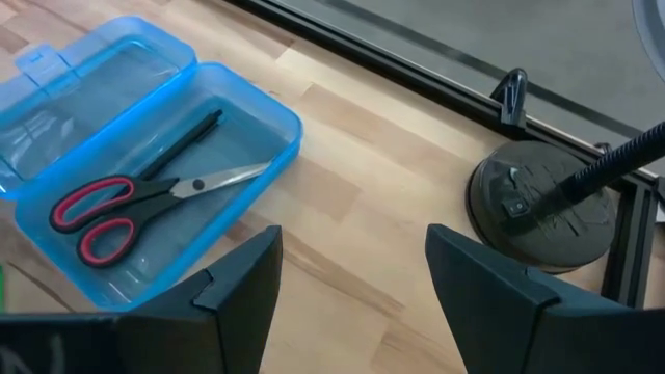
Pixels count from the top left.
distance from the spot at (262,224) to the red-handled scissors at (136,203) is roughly 10.8 cm
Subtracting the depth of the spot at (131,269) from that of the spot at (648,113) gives 138.4 cm.
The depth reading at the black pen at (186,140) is 33.0 cm.
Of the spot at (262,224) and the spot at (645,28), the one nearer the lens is the spot at (645,28).
